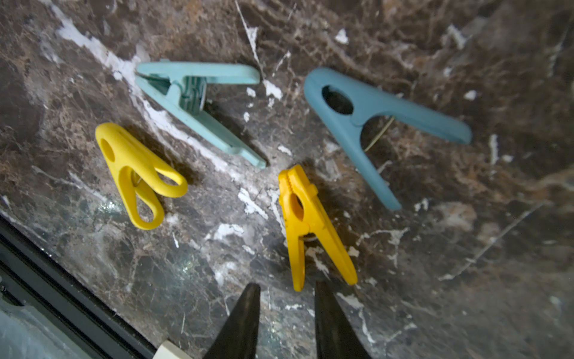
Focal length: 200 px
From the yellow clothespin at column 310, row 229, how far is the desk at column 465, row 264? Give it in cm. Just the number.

6.7

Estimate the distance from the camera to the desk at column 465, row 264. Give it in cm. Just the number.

8.5

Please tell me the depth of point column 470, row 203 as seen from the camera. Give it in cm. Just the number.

8.0

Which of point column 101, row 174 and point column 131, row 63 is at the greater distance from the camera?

point column 101, row 174

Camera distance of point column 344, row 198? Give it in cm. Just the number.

9.3

